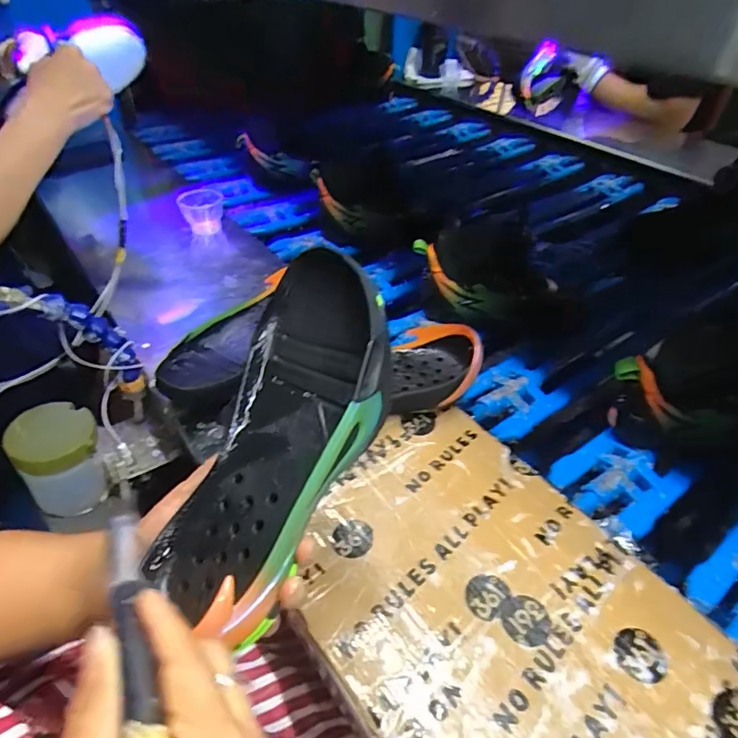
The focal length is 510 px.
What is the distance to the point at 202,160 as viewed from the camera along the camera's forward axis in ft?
3.605

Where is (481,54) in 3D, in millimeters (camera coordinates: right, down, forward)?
(342, -958, 1547)

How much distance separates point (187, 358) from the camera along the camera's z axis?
0.535m

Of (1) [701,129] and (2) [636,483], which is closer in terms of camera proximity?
(2) [636,483]

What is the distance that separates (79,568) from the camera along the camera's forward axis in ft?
1.005

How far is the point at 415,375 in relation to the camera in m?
0.519

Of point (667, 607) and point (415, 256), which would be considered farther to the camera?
point (415, 256)

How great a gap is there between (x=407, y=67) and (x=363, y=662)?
1.640 metres

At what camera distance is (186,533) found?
0.995ft

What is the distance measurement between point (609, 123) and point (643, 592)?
50.96 inches

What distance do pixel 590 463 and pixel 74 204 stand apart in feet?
3.452

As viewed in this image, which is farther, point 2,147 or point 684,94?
point 684,94

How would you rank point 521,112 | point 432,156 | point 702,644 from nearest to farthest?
point 702,644
point 432,156
point 521,112

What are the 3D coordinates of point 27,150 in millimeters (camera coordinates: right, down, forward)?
(-390, -250, 581)

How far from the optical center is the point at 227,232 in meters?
0.829

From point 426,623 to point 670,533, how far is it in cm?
60.2

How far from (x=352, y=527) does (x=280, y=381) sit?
15.2 centimetres

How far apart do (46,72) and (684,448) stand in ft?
2.676

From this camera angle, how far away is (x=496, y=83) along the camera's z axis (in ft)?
4.988

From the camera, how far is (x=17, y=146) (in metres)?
0.576

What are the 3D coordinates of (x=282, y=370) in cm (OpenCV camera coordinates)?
(-5.7, 0.1, 33.9)

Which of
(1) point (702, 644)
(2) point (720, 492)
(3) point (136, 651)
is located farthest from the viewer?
(2) point (720, 492)

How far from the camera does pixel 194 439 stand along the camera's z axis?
48.7 cm
